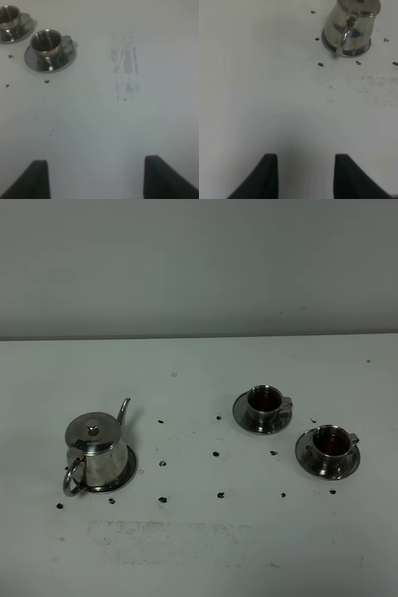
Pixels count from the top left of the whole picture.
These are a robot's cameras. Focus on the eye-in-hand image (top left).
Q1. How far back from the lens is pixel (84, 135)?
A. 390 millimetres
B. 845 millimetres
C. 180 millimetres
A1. A

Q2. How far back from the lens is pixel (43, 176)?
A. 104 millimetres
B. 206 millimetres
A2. A

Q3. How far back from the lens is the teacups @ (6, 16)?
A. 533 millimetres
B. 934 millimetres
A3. A

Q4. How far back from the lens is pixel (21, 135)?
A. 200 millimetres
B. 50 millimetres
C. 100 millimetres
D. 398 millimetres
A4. D

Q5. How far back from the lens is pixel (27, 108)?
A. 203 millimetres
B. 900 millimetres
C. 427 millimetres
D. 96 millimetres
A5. C

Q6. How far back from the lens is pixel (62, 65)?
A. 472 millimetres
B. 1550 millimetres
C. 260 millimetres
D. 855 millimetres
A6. A

